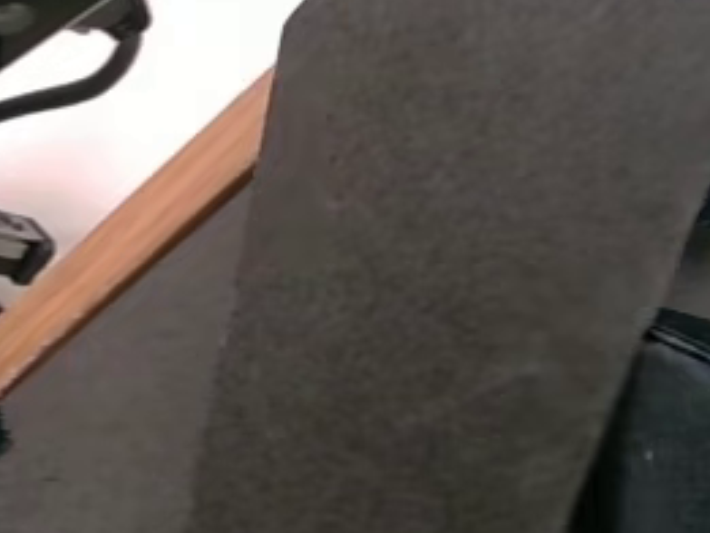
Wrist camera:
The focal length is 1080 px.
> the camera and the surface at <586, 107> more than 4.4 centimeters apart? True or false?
True.
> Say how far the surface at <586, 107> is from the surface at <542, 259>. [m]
Approx. 0.014 meters.
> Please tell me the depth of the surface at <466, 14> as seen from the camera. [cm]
Approx. 10.1 centimeters.
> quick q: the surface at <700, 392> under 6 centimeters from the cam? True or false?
False.
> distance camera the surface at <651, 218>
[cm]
Approx. 9.5 centimeters.
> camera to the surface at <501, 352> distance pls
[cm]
Approx. 9.6 centimeters.
